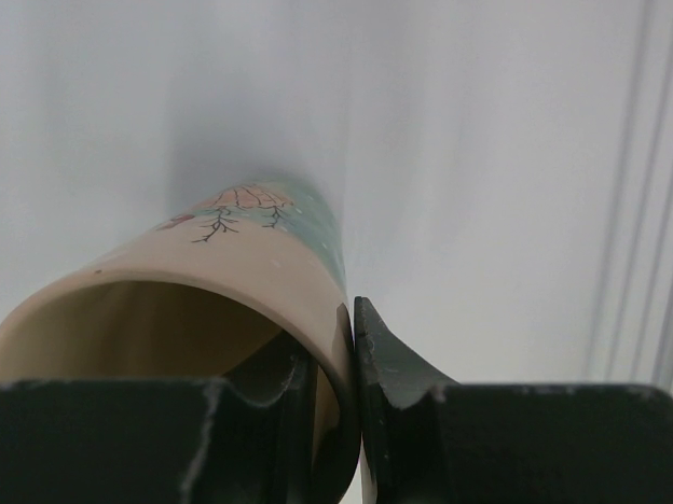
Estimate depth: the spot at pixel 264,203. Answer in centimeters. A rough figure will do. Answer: 16cm.
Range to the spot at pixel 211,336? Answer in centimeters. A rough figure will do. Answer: 17cm.
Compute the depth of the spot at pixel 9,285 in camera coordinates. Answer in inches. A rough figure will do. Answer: 9in.
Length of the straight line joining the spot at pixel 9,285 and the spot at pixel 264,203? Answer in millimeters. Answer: 180mm.
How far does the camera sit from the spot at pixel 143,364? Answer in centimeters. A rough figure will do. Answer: 15cm.
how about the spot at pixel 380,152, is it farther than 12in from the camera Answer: No.
